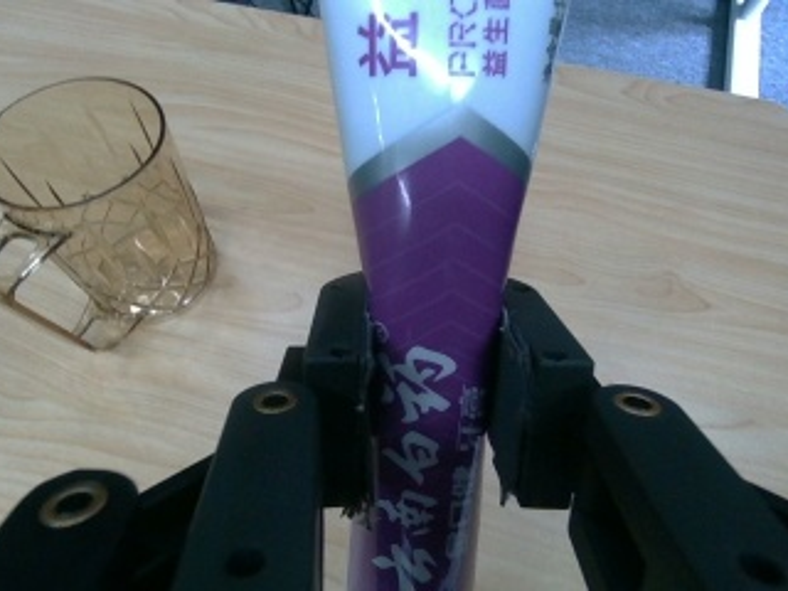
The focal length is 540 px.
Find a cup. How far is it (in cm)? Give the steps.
Location: (77, 158)
Endpoints: (26, 96), (120, 338)
Size in the image = √((120 - 26)² + (338 - 96)²) = 260 px
True size ≈ 12.0 cm
Depth = focal length · true size / size in the image = 540 · 12.0 / 260 = 24.9 cm
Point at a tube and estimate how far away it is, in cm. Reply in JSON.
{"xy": [442, 62], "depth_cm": 7.0}
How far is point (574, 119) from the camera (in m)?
0.366
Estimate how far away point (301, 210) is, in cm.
32.9
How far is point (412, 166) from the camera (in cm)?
7.5
